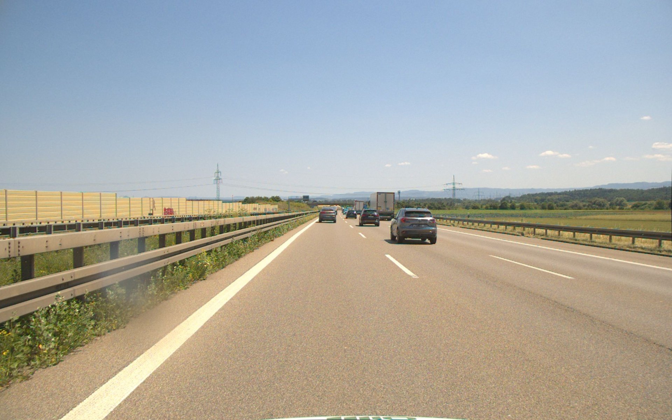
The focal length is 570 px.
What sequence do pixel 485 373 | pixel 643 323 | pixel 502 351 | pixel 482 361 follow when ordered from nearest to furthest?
pixel 485 373 → pixel 482 361 → pixel 502 351 → pixel 643 323

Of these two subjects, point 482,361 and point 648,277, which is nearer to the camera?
point 482,361

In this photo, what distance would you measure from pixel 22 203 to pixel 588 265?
50283mm

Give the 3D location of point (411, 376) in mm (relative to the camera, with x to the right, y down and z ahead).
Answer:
(642, 1487, 5186)

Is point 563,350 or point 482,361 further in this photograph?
point 563,350

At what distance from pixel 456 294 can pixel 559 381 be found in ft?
17.1

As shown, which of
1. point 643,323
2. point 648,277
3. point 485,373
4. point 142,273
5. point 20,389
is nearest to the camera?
point 20,389

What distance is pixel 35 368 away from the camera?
529 centimetres

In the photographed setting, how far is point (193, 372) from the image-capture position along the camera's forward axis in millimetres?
5287

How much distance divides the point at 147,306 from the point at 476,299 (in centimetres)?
540

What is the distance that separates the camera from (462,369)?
5510 mm

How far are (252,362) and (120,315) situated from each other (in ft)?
8.36

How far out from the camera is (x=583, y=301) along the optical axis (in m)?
9.60

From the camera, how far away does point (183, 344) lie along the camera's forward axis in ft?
20.9

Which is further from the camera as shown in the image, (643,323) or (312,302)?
(312,302)

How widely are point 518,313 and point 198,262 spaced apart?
6.76 metres

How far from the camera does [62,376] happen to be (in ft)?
16.8

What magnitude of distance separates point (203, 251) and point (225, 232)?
6.40m

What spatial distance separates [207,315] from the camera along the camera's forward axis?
319 inches

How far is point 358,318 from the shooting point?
7.92 m

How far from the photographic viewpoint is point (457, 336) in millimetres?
6885

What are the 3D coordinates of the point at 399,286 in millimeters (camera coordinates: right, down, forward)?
(1160, 1524, 11379)

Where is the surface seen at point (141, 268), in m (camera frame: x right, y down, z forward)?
(-3.18, 0.94, 9.00)
